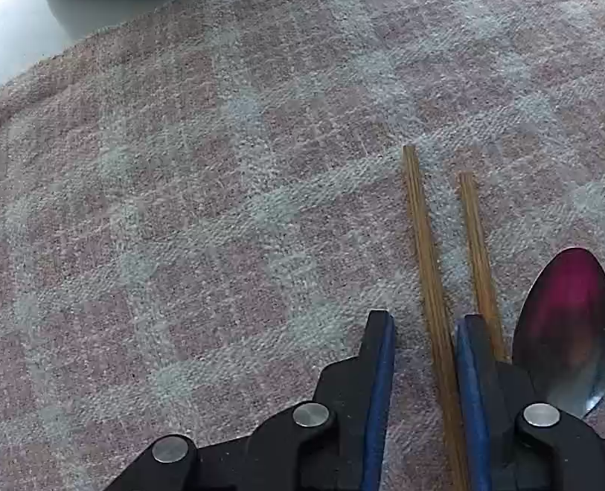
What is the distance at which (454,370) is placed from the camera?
12.0 cm

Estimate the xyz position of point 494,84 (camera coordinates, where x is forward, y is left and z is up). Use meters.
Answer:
(0.145, -0.066, 0.058)

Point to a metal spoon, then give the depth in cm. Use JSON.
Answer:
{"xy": [568, 330], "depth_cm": 10.9}

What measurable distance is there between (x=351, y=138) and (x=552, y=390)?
0.099 metres

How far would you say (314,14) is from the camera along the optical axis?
0.537ft

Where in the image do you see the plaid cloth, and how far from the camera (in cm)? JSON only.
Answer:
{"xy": [122, 226], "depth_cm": 14.7}

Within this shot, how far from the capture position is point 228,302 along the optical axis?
13.6 cm

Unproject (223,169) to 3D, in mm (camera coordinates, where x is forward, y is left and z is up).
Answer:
(148, 26, 24)

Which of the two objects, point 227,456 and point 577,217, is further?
point 577,217

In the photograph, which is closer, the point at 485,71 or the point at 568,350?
the point at 568,350

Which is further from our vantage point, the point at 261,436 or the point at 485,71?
the point at 485,71

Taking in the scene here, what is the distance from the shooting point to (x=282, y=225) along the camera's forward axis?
0.459ft

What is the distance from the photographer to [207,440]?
125 mm

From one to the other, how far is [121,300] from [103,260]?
0.051 feet

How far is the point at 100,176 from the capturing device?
0.153 m

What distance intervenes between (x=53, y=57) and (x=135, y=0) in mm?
46

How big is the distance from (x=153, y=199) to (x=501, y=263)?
11.3cm

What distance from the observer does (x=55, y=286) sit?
0.475ft

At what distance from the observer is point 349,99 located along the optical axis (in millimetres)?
149
